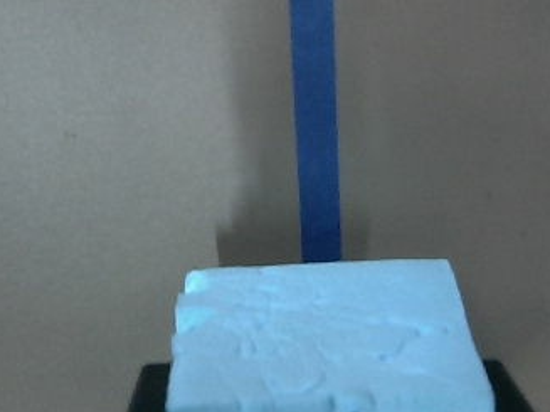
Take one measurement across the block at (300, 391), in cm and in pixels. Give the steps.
Actual size: about 5.7 cm
Edges: (169, 391), (490, 391)
Size in the image = 490 - 169 = 321 px
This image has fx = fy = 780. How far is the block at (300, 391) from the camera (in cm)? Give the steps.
Depth = focal length * actual size / size in the image = 780 * 5.7 / 321 = 13.9 cm
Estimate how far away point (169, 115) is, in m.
0.187
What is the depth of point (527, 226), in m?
0.195
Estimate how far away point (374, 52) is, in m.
0.180
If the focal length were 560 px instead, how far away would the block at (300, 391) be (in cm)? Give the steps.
Depth = focal length * actual size / size in the image = 560 * 5.7 / 321 = 9.9 cm
